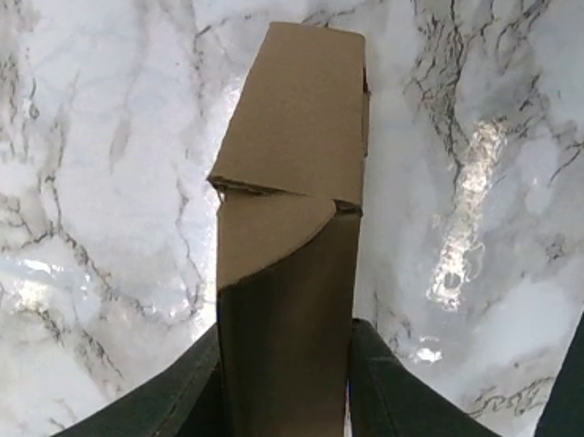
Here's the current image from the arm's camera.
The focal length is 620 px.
The distance from the fingertips to the cardboard seen at [289, 168] is 2.1 inches.
